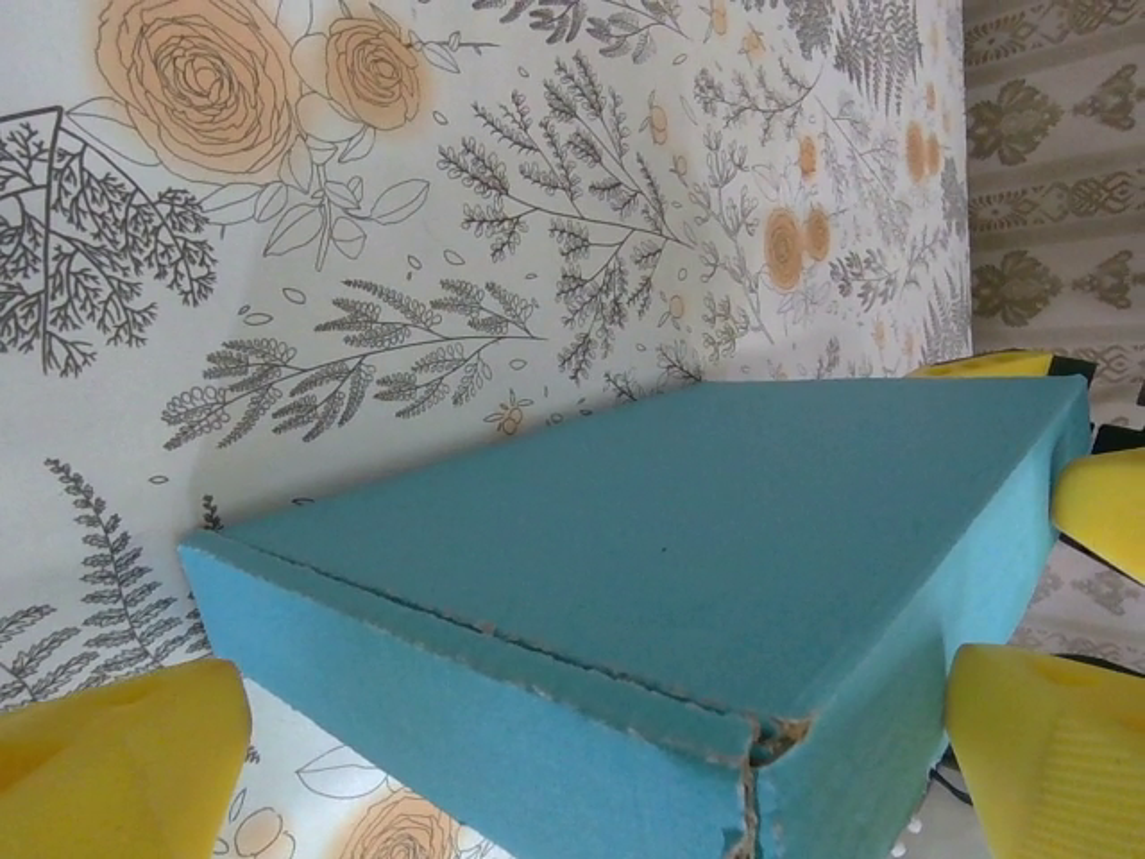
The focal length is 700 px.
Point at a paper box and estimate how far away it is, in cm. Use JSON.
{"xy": [662, 627], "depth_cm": 8.0}
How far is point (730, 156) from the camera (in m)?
0.30
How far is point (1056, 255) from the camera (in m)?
0.59
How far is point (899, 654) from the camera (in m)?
0.08
